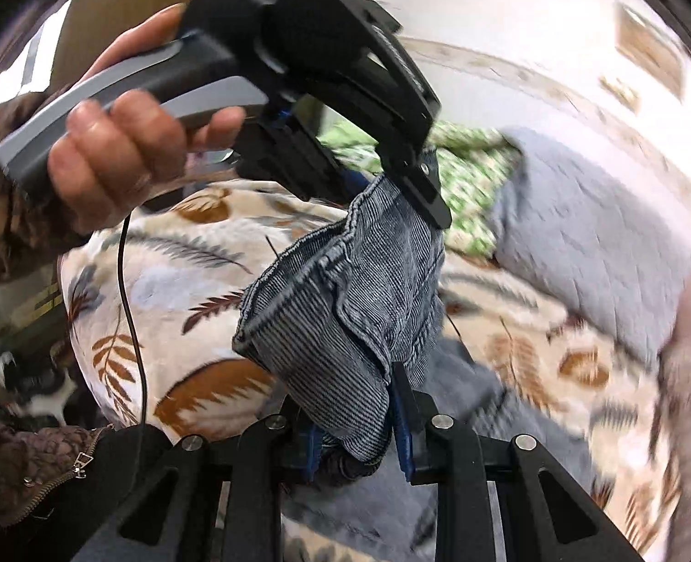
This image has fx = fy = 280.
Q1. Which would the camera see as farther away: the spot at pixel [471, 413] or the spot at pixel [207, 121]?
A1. The spot at pixel [471, 413].

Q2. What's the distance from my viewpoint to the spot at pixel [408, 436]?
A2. Around 72 millimeters.

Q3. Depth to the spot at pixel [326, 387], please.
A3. Around 84 millimeters.

